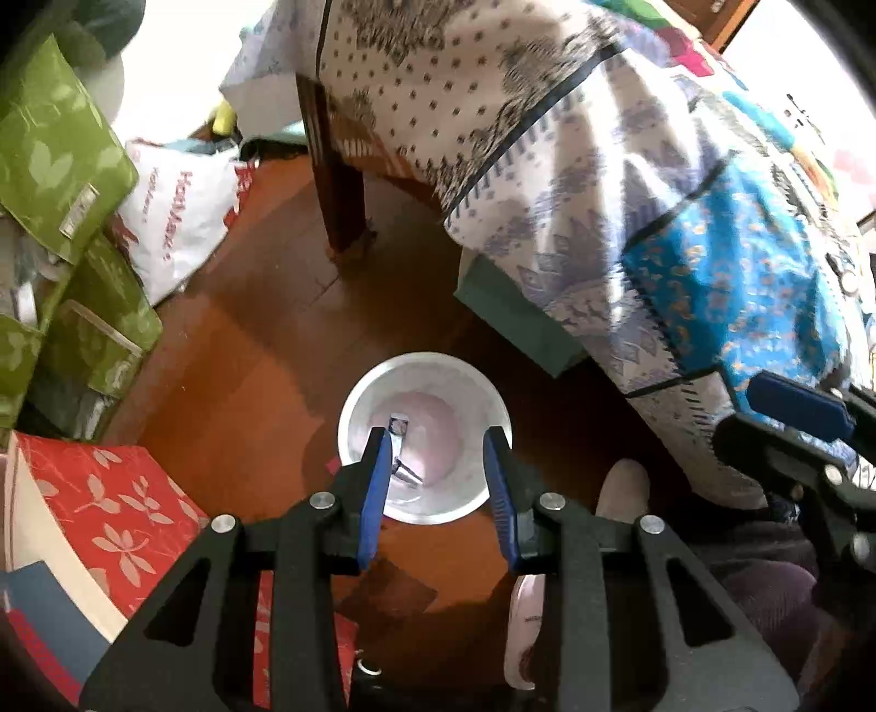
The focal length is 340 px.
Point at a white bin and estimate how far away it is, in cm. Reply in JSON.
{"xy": [438, 378], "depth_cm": 41.3}
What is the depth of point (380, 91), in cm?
20.4
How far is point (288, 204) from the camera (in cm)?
60.0
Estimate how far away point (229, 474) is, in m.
0.455
